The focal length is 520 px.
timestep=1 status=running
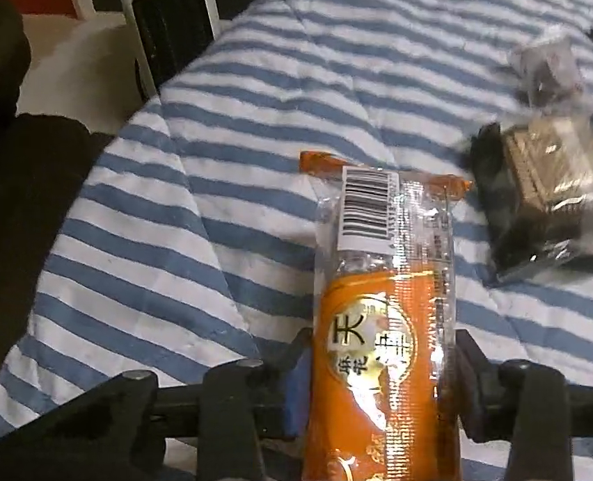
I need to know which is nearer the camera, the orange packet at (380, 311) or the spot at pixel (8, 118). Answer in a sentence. The orange packet at (380, 311) is closer to the camera.
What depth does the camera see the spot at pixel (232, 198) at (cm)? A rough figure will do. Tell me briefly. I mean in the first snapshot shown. Somewhere near 23 centimeters.
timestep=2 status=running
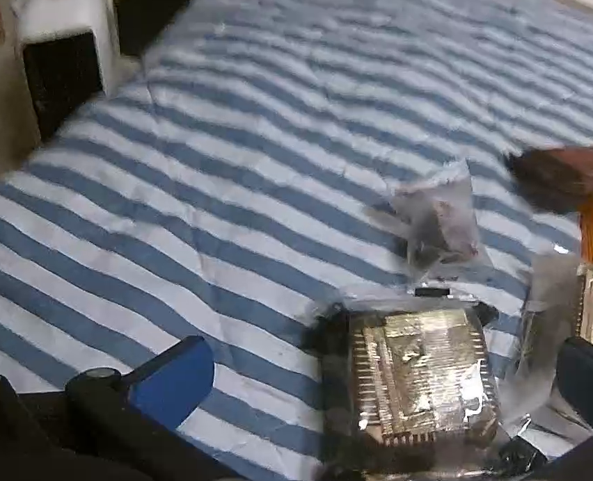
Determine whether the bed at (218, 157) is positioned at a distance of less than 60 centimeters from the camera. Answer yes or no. Yes.
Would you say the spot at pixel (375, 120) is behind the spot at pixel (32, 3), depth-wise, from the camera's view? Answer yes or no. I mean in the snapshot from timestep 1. No.
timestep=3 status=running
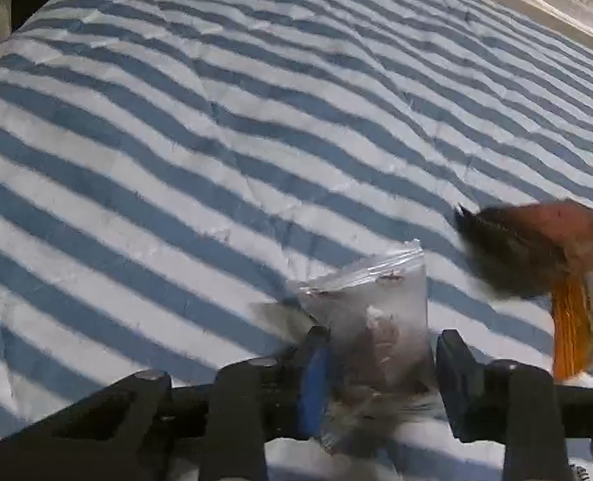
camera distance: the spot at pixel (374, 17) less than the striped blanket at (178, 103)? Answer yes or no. No.
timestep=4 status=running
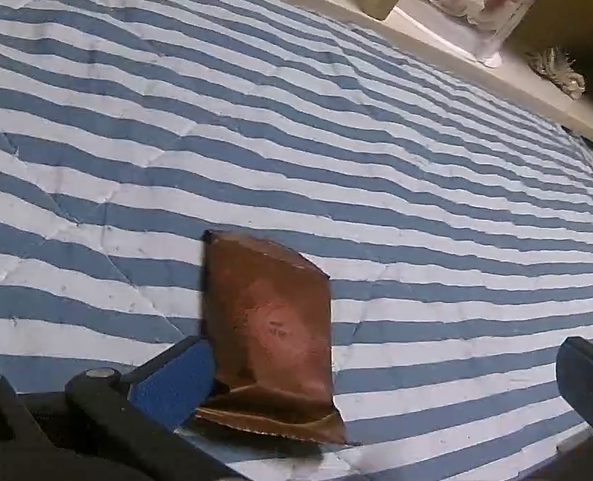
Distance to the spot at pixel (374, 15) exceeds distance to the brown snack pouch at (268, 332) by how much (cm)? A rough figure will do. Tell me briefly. Roughly 25 centimeters farther from the camera.
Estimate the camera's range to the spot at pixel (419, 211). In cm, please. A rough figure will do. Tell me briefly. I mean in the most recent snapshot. 29 centimeters, roughly.
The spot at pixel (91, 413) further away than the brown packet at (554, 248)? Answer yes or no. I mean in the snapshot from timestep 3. No.
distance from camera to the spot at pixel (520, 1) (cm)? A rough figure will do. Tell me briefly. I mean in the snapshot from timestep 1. Roughly 31 centimeters.
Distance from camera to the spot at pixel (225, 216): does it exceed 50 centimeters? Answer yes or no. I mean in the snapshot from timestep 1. No.
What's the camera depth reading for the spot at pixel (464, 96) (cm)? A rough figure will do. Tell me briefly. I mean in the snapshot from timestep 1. Estimated at 27 centimeters.
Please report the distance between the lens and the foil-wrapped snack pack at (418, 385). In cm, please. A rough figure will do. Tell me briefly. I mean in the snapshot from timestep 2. 17 centimeters.
